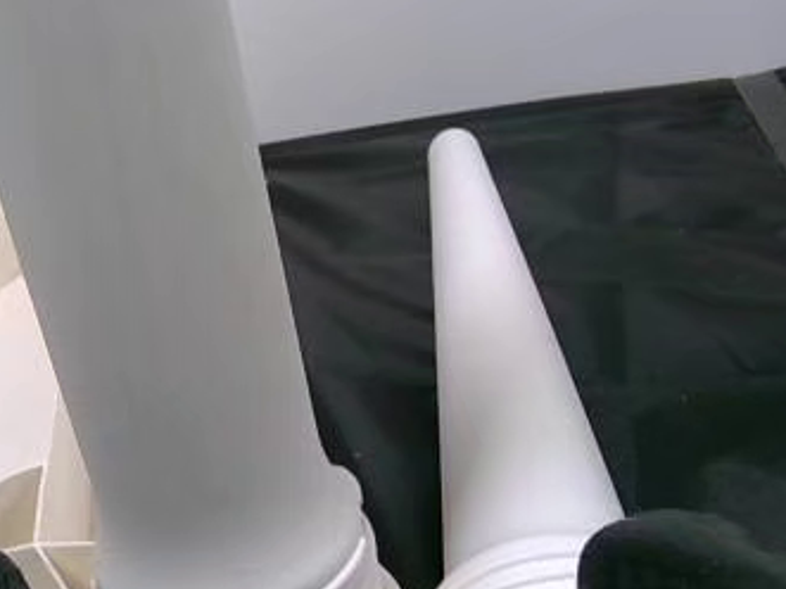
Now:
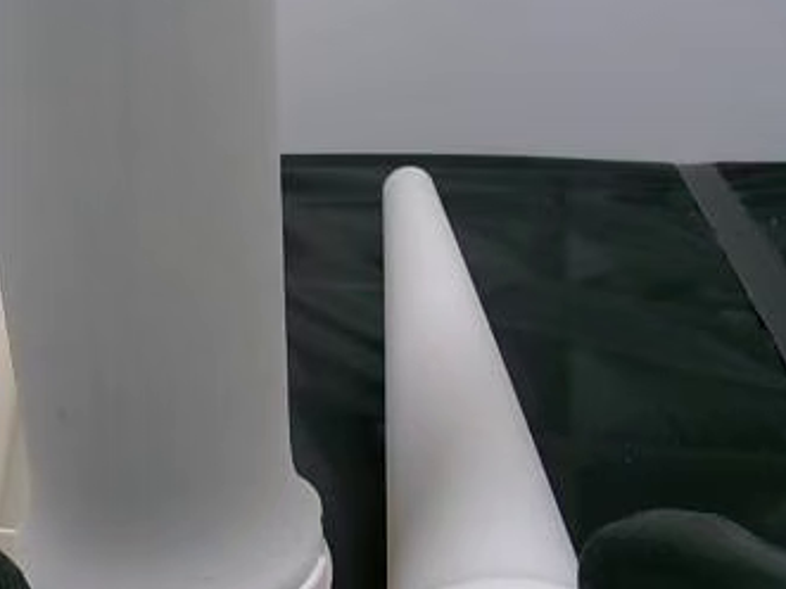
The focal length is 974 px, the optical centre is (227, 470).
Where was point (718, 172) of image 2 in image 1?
[778, 80]
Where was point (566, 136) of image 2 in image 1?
[613, 69]
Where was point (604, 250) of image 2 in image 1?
[657, 184]
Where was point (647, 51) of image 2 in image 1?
out of view
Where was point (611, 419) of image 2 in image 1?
[668, 359]
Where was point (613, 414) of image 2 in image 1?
[670, 354]
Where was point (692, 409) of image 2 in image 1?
[751, 338]
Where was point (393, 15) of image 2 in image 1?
out of view
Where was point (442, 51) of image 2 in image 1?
[475, 5]
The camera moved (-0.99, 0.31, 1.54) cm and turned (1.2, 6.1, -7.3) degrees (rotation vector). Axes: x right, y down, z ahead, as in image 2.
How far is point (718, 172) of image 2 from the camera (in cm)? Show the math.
In image 1: (778, 80)
Lens distortion: small
Without the rotation = (778, 80) rotated by (-1.2, -6.1, 7.3) degrees = (685, 186)
Disparity in x = 685 - 718 = -33 px
Pixels from centre = 685 - 227 = 458 px
Depth = (focal length * move right - pixels from centre * move ahead) / disparity = (974 * (-0.99) - 458 * 1.54) / (-33) = (-964.26 - 705.32) / (-33) = -1669.58 / (-33) = 50.6 cm
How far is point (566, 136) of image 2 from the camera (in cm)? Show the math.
In image 1: (613, 69)
Lens distortion: small
Without the rotation = (613, 69) rotated by (-1.2, -6.1, 7.3) degrees = (539, 150)
Disparity in x = 539 - 566 = -27 px
Pixels from centre = 539 - 227 = 312 px
Depth = (focal length * move right - pixels from centre * move ahead) / disparity = (974 * (-0.99) - 312 * 1.54) / (-27) = (-964.26 - 480.48) / (-27) = -1444.74 / (-27) = 53.5 cm
